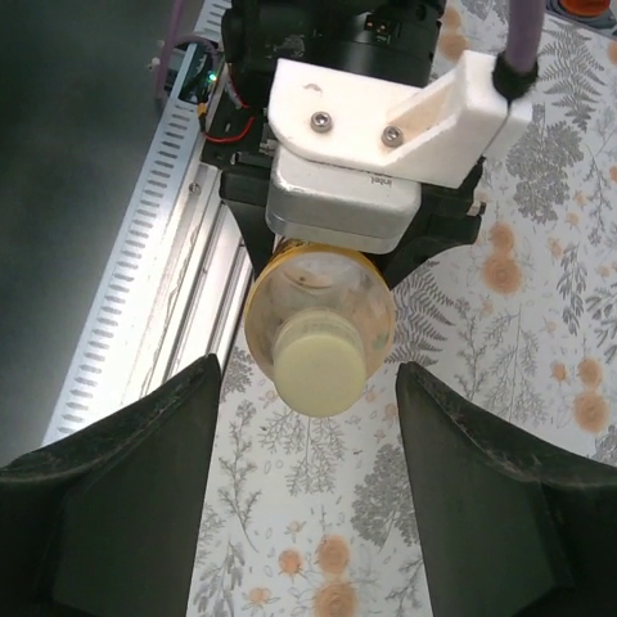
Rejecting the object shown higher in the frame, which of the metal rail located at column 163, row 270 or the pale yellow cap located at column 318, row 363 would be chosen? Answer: The pale yellow cap.
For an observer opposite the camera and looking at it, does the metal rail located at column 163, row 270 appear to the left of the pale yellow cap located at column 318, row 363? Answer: No.
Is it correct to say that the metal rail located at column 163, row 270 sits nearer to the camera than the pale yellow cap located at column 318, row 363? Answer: No.
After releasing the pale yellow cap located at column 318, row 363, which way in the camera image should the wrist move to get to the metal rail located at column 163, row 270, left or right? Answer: Left.
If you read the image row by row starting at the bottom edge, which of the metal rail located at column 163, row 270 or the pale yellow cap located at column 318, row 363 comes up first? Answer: The pale yellow cap.
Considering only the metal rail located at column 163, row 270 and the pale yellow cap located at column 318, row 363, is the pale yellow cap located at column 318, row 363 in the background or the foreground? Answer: The foreground.
